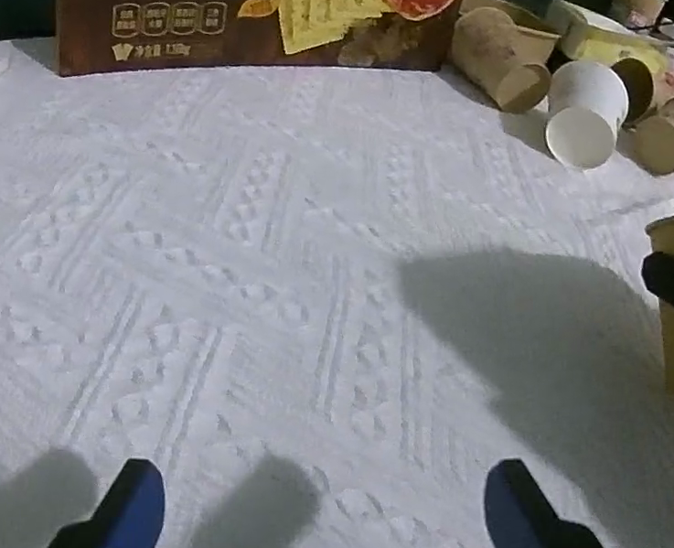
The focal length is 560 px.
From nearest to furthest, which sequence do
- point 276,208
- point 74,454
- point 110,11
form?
1. point 74,454
2. point 276,208
3. point 110,11

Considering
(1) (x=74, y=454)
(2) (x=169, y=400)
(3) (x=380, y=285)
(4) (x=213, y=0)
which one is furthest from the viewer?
(4) (x=213, y=0)

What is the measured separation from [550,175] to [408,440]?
271 millimetres

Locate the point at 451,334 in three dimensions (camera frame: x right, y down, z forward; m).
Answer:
(0.049, 0.026, 0.238)

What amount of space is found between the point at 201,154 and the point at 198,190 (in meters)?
0.036

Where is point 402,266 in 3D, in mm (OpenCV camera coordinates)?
(31, -4, 265)

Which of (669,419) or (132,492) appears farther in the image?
(669,419)

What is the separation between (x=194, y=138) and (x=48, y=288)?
0.141 metres

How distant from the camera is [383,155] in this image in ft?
1.135

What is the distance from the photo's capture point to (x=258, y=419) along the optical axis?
7.23 inches

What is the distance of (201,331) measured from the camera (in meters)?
0.206

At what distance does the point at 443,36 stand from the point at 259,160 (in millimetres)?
264

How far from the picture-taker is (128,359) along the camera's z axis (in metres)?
0.188

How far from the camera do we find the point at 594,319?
272 millimetres

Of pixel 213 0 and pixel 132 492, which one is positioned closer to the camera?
pixel 132 492

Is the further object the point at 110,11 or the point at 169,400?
the point at 110,11

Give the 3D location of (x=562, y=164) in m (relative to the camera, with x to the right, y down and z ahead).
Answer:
(0.176, -0.088, 0.409)

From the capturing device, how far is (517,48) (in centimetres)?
43.9

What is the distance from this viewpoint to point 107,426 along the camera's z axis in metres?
0.166

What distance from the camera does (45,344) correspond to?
0.600 feet

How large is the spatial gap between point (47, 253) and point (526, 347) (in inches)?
8.45

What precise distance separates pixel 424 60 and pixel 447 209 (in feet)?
0.759

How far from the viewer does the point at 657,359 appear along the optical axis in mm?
262
